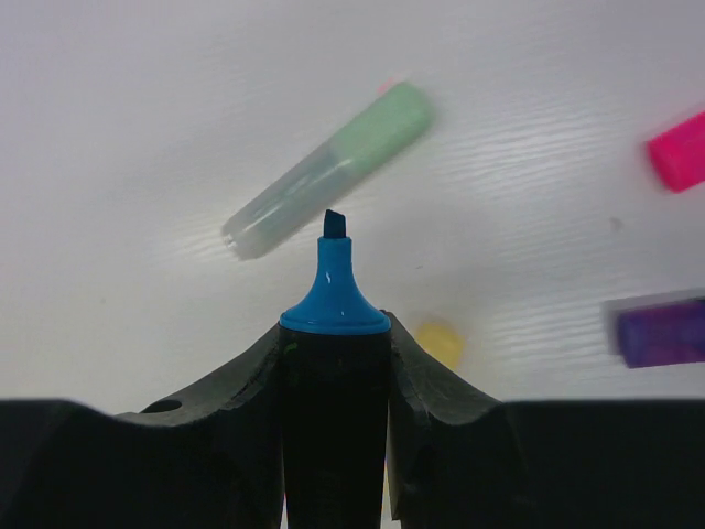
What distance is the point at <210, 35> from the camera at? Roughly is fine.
Its depth is about 221 mm.
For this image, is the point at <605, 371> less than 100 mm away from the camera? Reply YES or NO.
NO.
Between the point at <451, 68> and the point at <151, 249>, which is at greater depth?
Probably the point at <151, 249>.
